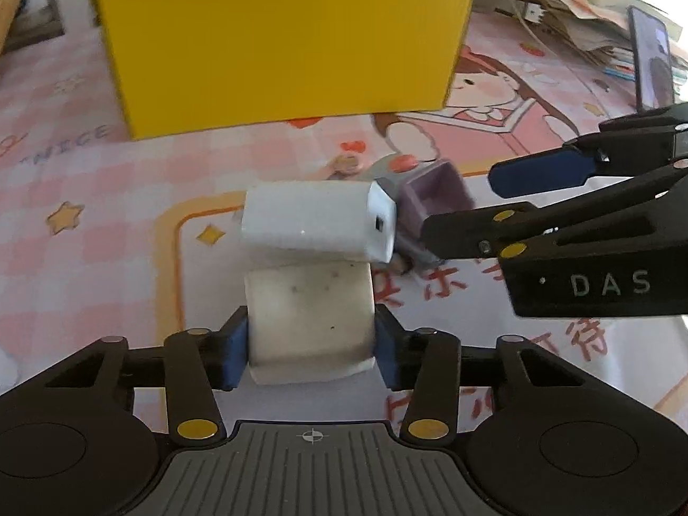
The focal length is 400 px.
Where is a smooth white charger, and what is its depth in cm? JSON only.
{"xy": [318, 221], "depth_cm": 13.6}
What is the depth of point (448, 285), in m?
0.189
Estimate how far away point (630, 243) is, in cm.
6.2
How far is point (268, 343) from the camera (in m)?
0.131
